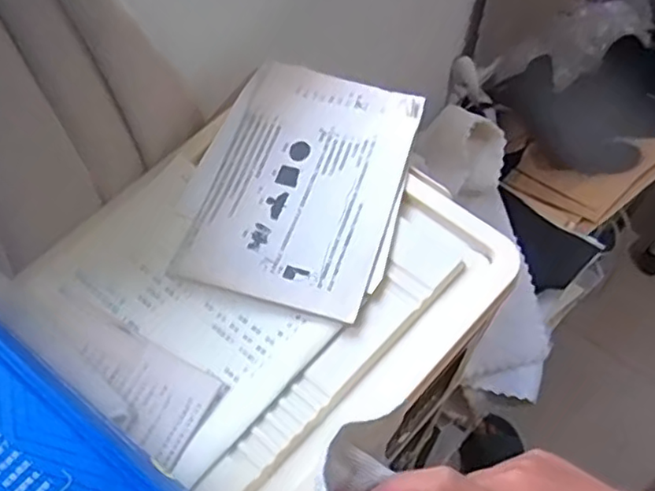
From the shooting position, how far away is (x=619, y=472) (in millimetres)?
1586

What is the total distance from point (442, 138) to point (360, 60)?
251 mm

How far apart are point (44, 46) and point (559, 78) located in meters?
0.924

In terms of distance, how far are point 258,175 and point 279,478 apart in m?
0.230

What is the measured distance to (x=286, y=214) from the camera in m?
0.467

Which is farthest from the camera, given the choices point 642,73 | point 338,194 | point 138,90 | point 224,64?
point 642,73

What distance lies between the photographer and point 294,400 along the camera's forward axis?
1.315 feet

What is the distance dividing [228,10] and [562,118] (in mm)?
576

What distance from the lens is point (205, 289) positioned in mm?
439

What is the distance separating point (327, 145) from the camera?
1.655 ft

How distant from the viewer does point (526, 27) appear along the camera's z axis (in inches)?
40.64

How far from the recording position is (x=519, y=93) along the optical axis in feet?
3.565

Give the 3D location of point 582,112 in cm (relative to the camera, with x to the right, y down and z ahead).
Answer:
(42.1, -21.8, 109.0)

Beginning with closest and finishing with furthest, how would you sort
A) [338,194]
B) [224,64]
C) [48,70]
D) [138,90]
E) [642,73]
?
[48,70] < [138,90] < [338,194] < [224,64] < [642,73]

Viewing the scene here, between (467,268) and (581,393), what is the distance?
1.317 meters

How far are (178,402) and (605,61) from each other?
0.984 metres

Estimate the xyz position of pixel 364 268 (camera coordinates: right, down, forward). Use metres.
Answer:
(0.025, 0.017, 0.443)

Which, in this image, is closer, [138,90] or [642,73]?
[138,90]

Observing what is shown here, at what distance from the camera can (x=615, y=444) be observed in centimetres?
159.6

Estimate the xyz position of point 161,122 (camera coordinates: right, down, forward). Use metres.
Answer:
(-0.121, -0.089, 0.456)

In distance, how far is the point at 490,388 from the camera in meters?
0.734

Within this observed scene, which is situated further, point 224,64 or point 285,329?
point 224,64

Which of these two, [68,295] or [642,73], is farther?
[642,73]
